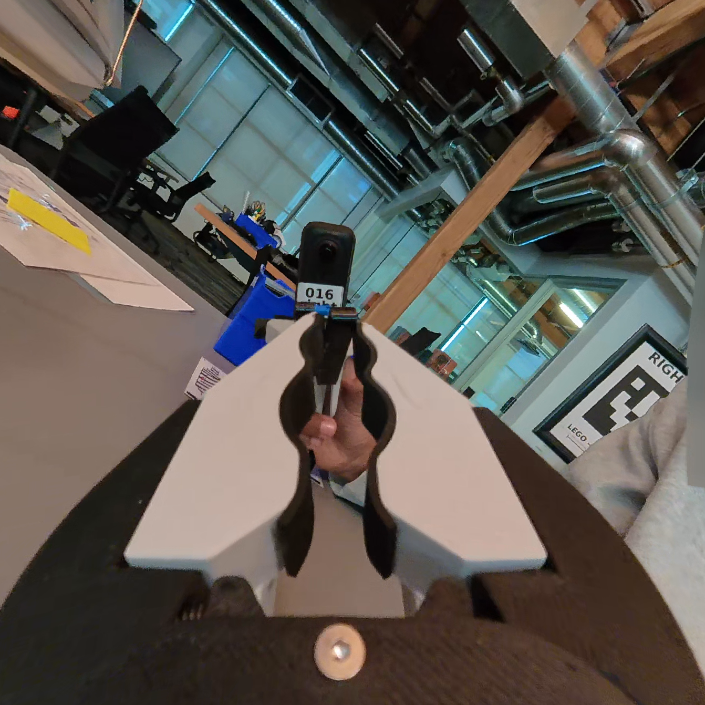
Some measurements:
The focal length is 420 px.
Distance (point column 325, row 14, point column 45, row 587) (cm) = 525.5
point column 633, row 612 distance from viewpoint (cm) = 5.7
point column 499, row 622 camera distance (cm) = 5.7
